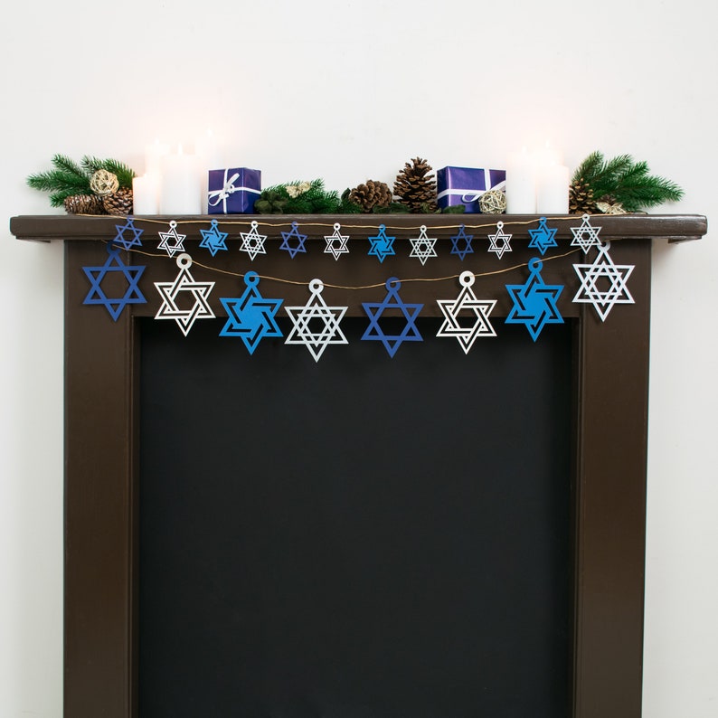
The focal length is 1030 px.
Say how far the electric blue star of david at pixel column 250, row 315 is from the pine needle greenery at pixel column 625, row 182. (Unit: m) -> 0.73 m
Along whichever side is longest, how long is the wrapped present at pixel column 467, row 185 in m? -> 0.13 m
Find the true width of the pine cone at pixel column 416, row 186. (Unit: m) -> 0.07 m
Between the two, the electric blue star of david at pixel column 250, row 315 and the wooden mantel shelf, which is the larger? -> the wooden mantel shelf
